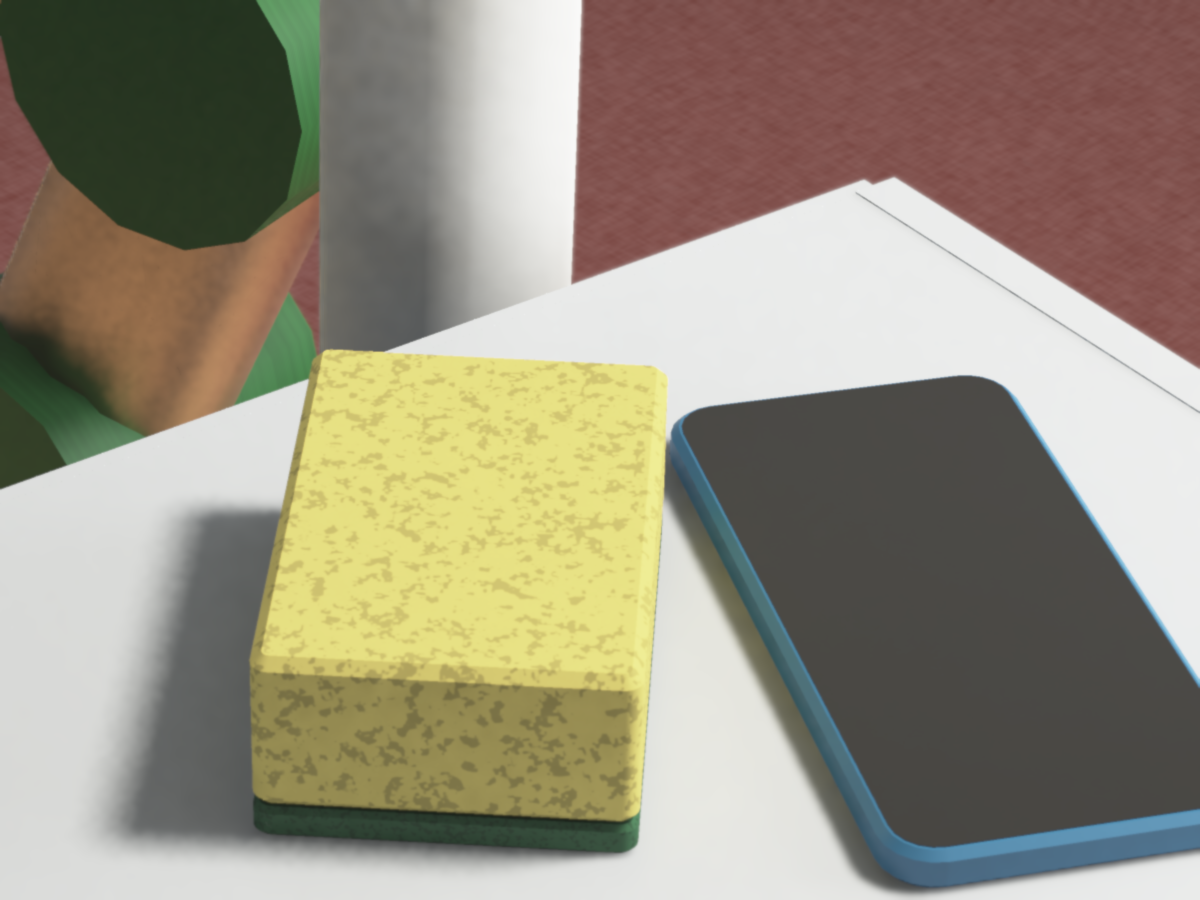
Question: which of the spot at (131, 425) and the sponge at pixel (462, 604) does the camera see from farther away
Answer: the spot at (131, 425)

Question: which of the phone at pixel (951, 627) and the spot at (23, 330) does the camera see from farther away
Answer: the spot at (23, 330)

Question: which of the spot at (197, 584) and the spot at (272, 318) does the camera see from farther away
Answer: the spot at (272, 318)

Question: which of the spot at (153, 874) and the spot at (292, 187) does the camera see from farther away
Answer: the spot at (292, 187)

Question: Camera distance of the spot at (723, 619)?
Answer: 0.779 meters

Question: Could you work out the distance between the spot at (292, 187) and the sponge at pixel (462, 604)?
Answer: 0.375 meters

Question: What's the straight distance from the phone at pixel (951, 627) over to the spot at (197, 584)?
Answer: 0.137 meters

